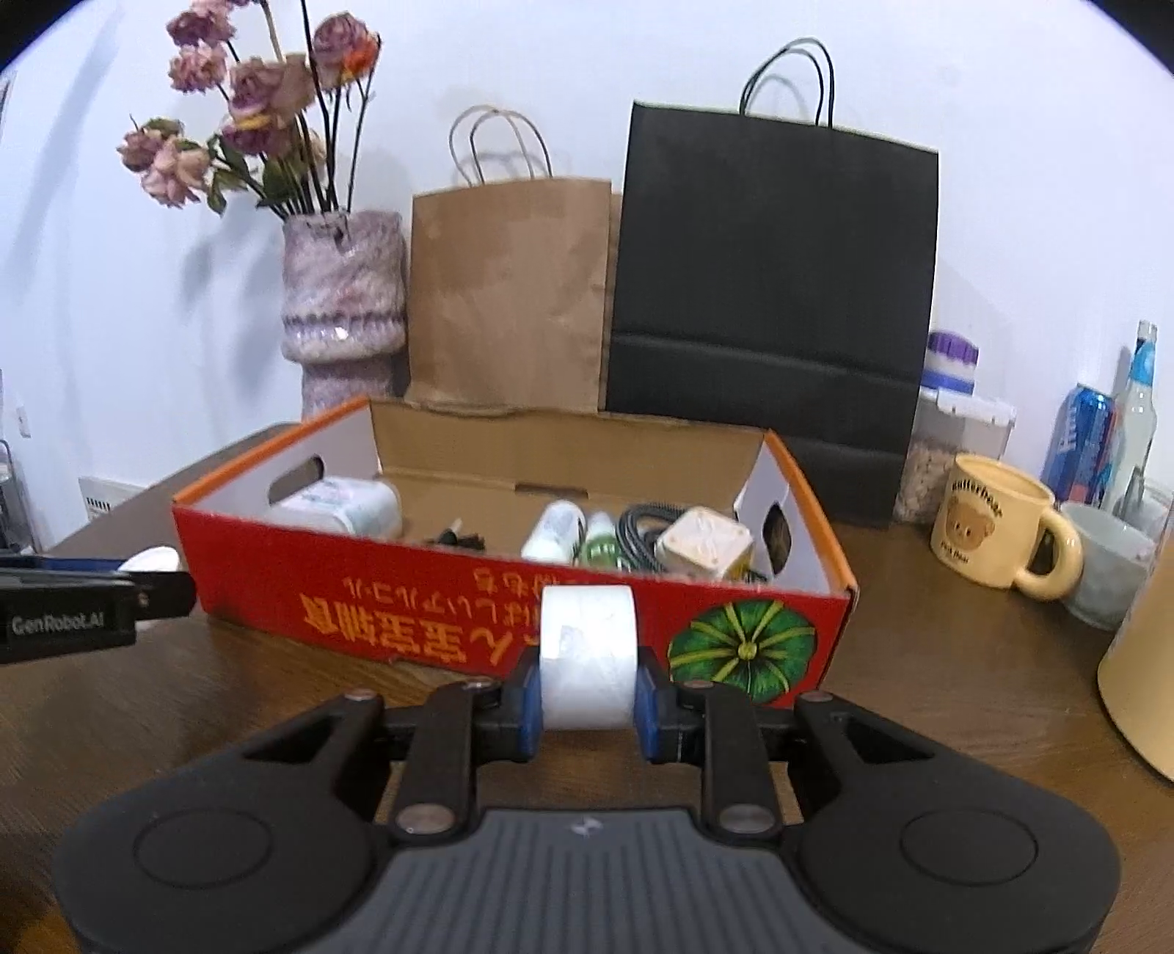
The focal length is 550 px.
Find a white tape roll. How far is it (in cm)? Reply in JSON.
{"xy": [588, 654], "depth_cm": 12.9}
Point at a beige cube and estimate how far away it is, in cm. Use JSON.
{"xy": [705, 547], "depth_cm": 28.9}
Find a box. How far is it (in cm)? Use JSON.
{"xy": [412, 595], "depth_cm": 21.8}
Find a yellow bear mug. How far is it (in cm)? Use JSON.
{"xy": [991, 522], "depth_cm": 32.6}
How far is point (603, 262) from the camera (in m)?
0.444
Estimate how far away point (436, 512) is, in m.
0.398
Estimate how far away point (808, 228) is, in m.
0.347
